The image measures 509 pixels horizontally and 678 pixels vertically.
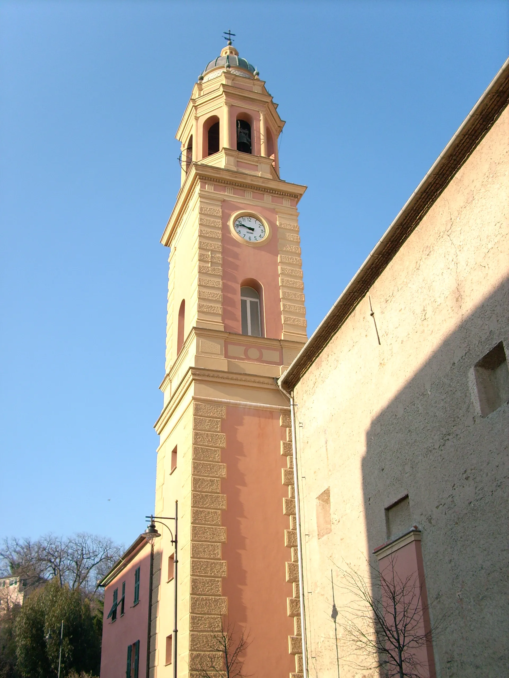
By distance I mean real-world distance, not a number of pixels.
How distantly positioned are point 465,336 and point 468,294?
64 centimetres

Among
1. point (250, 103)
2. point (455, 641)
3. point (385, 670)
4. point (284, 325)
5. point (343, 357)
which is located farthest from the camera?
point (250, 103)

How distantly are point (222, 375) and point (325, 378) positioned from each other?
3154 millimetres

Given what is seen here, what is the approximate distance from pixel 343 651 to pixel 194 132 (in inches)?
661

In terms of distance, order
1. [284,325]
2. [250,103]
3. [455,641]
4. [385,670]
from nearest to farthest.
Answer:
[455,641] → [385,670] → [284,325] → [250,103]

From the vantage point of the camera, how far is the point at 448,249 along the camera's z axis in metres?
11.6

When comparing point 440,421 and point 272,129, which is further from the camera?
point 272,129

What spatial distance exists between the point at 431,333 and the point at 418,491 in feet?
8.28

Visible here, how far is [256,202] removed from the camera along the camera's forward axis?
863 inches

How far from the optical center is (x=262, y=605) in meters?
15.8

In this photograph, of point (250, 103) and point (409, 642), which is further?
point (250, 103)

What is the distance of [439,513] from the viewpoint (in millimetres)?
10734

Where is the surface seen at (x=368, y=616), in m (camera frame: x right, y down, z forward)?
(1.98, 4.80, 12.58)

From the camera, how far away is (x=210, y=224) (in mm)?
20828

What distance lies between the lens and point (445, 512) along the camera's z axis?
10.6 meters

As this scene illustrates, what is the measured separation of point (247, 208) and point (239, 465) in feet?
26.8

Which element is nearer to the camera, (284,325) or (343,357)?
(343,357)

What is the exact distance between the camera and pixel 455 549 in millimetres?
10250

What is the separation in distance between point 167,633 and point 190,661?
7.48ft

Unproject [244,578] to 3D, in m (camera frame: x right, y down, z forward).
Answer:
(-0.23, 5.26, 15.95)

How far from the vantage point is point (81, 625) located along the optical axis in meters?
37.7

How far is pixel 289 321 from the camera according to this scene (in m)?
20.2

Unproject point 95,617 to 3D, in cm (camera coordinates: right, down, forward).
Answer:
(-874, 1531, 3997)
